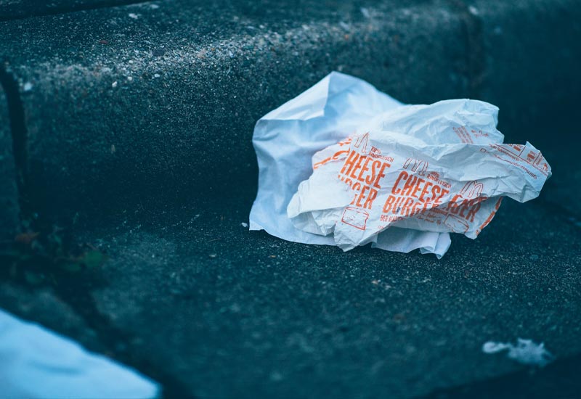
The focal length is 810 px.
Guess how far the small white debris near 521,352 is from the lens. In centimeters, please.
49.3 centimeters
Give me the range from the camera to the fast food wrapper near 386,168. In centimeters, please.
56.2 centimeters
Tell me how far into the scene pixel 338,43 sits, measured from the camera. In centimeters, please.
65.6 centimeters
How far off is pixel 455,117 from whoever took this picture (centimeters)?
57.0 centimeters
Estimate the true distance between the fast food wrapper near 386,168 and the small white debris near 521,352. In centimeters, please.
15.3 centimeters
